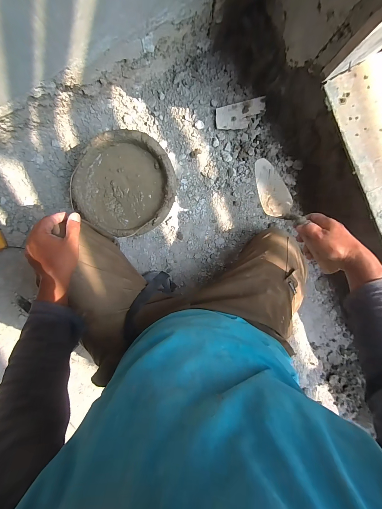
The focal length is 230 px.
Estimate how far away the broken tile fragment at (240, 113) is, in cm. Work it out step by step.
Edge pixels: (215, 121), (265, 108)
Actual span ≈ 14.6 cm
Apparent span = sqrt((265 - 215)^2 + (121 - 108)^2) = 52 px
Depth = focal length * actual span / apparent span = 230 * 14.6 / 52 = 64.6 cm
